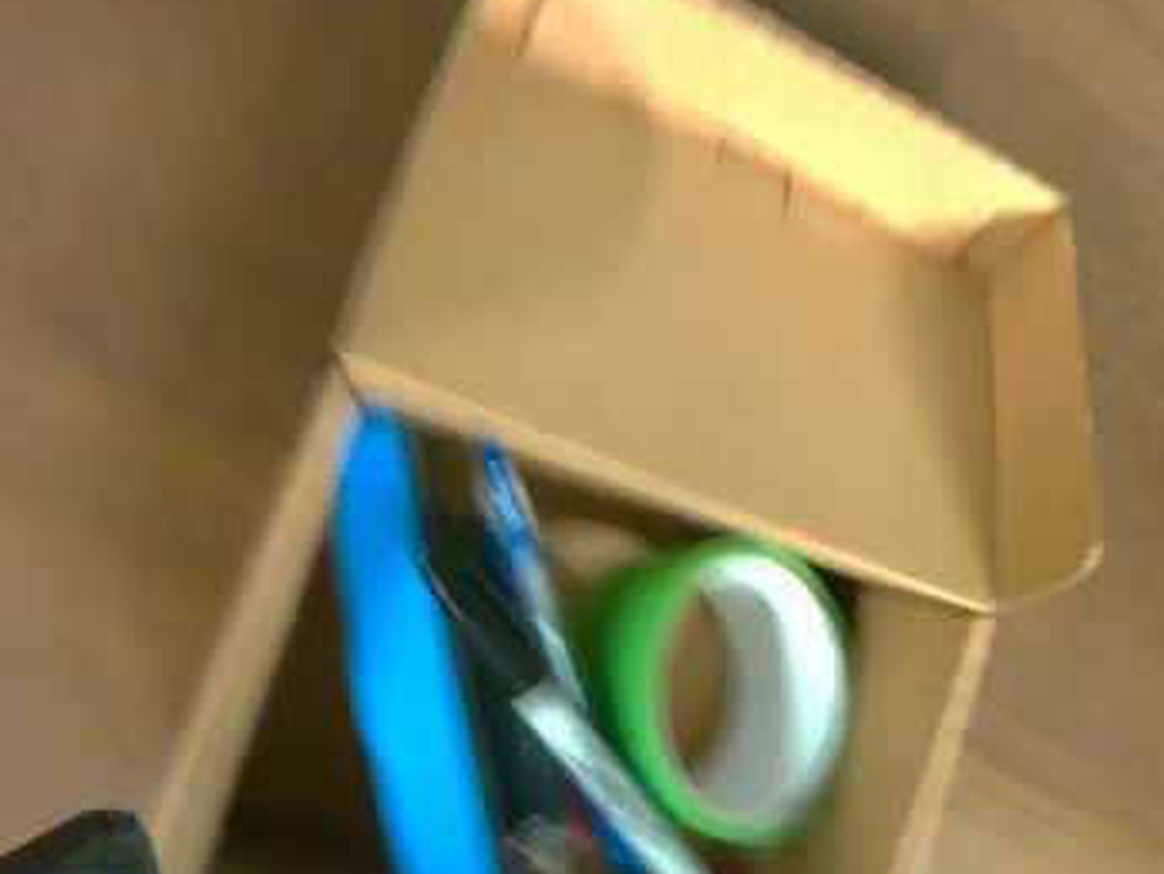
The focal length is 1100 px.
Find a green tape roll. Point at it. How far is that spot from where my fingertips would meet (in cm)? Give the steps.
Where the fingertips would meet: pixel (693, 863), depth ≈ 9.5 cm
Green tape roll: pixel (748, 788), depth ≈ 35.2 cm
Forward = object depth - fingertip depth = 35.2 - 9.5 = 25.7 cm
Right of the fingertips ≈ 1.5 cm
Down from the fingertips ≈ 6.7 cm
Straight-line distance = √(forward² + right² + down²) = √(25.7² + 1.5² + 6.7²) = 26.6 cm
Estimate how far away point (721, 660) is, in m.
0.389
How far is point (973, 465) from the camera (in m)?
0.339
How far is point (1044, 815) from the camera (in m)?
0.450
